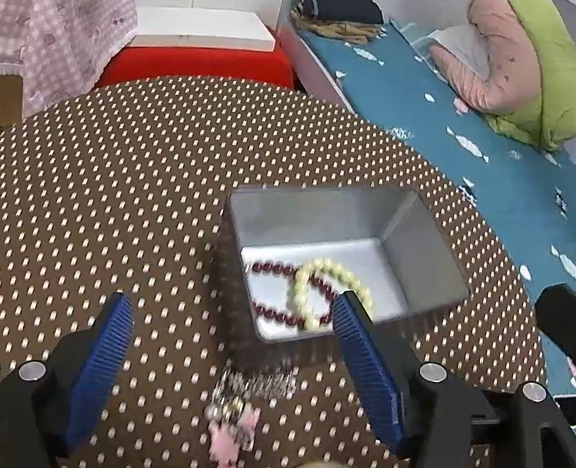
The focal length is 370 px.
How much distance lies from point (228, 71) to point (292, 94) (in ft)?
3.044

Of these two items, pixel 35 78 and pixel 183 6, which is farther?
pixel 183 6

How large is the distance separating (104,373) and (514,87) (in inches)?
57.86

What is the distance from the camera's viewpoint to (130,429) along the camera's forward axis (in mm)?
180

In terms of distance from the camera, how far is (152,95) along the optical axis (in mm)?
361

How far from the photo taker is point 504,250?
0.363 metres

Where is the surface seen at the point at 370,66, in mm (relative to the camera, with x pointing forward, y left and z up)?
(1222, -309, 585)

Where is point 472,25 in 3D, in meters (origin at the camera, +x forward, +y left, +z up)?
(1.307, -0.843, 0.874)

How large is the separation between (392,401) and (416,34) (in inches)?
71.83

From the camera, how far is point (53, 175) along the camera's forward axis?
265 millimetres

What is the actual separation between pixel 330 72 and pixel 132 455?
120.9 cm

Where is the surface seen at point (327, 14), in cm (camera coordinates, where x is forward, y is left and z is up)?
(122.5, -17.4, 81.2)

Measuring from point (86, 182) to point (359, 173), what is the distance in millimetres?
257

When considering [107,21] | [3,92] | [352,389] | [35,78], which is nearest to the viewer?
[352,389]

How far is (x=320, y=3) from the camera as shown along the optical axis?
1.204 m

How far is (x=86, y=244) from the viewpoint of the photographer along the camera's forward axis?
0.793 feet

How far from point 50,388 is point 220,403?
153 millimetres

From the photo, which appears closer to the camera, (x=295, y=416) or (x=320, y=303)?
(x=295, y=416)

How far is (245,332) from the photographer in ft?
0.618

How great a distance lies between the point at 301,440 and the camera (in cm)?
20.5

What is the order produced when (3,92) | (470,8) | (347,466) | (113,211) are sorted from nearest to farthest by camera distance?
(347,466)
(113,211)
(3,92)
(470,8)

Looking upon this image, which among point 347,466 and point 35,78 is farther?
point 35,78

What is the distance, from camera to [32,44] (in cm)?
53.8
